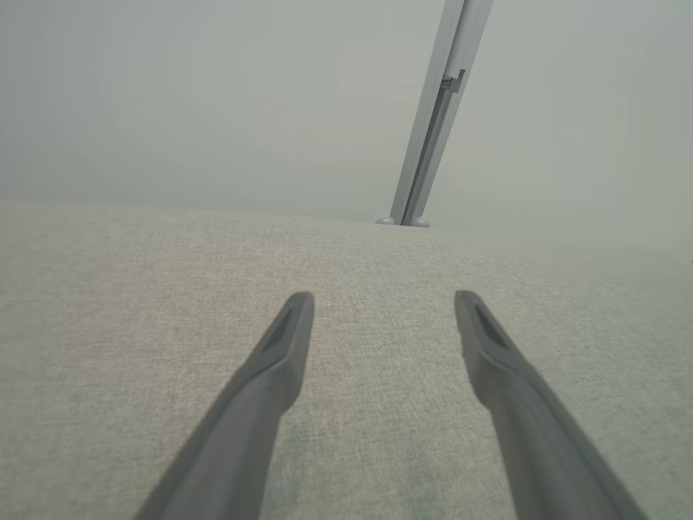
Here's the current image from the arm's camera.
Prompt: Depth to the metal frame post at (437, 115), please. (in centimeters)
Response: 58.8 cm

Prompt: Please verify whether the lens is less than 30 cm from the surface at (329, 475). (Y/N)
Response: Y

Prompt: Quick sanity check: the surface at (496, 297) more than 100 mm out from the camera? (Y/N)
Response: Y

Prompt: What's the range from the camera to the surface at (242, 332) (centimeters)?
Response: 18.0 cm

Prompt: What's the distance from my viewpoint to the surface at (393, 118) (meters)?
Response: 0.563 m

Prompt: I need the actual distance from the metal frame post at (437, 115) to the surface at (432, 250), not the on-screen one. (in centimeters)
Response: 38.2 cm

